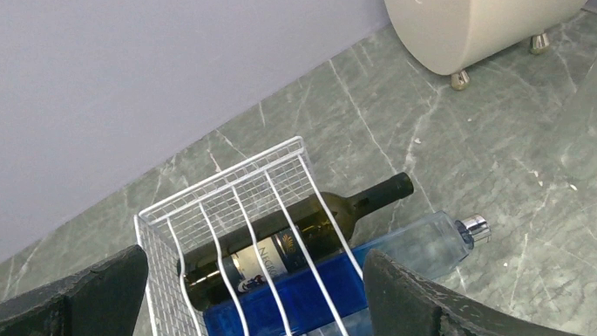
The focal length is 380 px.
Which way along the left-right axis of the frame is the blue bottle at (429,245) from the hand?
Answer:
right
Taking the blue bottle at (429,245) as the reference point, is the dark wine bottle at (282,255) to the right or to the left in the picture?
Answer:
left
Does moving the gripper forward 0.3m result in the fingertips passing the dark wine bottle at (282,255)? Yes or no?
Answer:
yes
